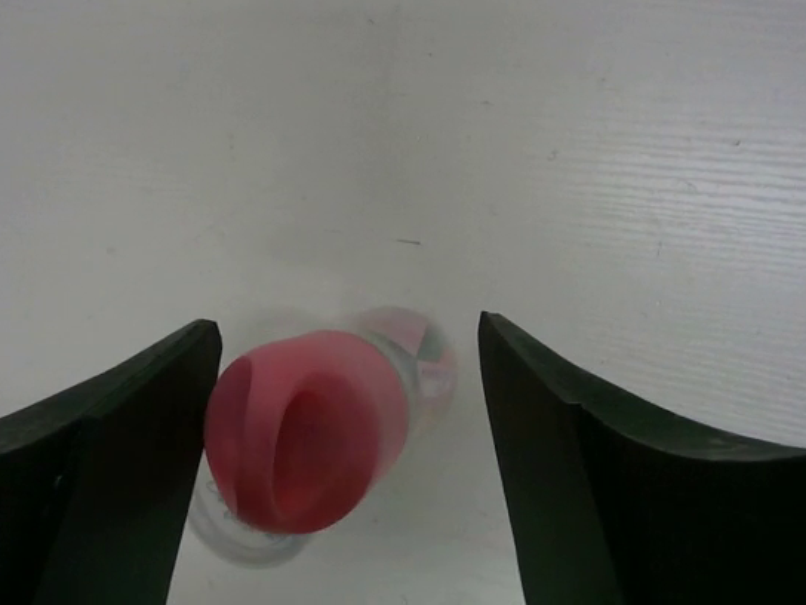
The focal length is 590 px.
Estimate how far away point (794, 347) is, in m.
0.205
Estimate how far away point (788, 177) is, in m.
0.209
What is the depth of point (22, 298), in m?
0.305
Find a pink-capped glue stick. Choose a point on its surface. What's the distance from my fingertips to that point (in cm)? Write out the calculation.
Where the fingertips would meet: at (348, 329), depth ≈ 14.9 cm
Pink-capped glue stick: at (311, 415), depth ≈ 12.6 cm
Forward = object depth − fingertip depth = 12.6 − 14.9 = -2.3 cm
Right of the fingertips ≈ -0.7 cm
Down from the fingertips ≈ 1.6 cm
Distance = √(forward² + right² + down²) = √((-2.3)² + (-0.7)² + 1.6²) = 2.9 cm
